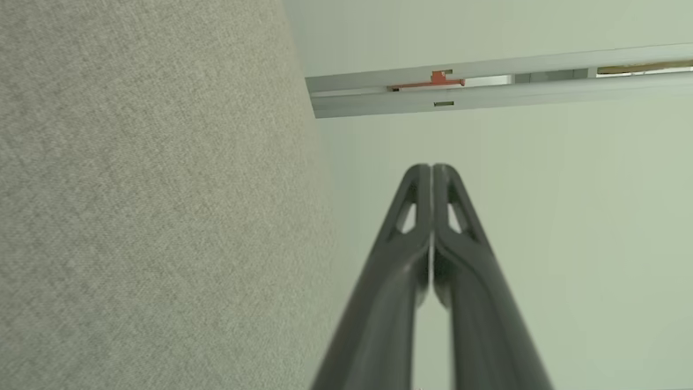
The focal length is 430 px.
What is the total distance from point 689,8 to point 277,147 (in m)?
0.665

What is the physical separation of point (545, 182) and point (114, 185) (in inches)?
29.86

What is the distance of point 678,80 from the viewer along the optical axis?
2.023 feet

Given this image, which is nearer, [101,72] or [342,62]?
[101,72]

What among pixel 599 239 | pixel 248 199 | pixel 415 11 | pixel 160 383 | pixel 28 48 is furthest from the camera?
pixel 599 239

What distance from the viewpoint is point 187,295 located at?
0.798 feet

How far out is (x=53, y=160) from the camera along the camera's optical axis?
175 millimetres

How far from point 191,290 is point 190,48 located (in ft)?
0.432

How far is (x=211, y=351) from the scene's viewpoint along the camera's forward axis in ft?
0.858

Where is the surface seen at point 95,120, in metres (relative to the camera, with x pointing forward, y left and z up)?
(0.191, 0.102, 0.031)

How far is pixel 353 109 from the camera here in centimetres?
78.4

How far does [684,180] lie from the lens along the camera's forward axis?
721 mm

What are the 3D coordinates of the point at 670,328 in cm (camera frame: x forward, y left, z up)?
(95.6, -78.9, -33.5)

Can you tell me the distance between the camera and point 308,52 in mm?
737

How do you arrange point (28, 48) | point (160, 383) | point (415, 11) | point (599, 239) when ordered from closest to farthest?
1. point (28, 48)
2. point (160, 383)
3. point (415, 11)
4. point (599, 239)

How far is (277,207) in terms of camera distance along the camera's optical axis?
0.344 metres

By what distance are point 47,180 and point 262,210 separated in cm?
15.6

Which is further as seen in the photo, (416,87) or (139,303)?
(416,87)

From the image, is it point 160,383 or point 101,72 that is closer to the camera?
point 101,72

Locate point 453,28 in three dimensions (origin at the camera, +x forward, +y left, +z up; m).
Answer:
(0.660, -0.172, 0.271)

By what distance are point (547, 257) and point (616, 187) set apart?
21.9 centimetres

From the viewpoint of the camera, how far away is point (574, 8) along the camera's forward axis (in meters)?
0.598

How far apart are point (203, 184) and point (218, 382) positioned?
113 mm
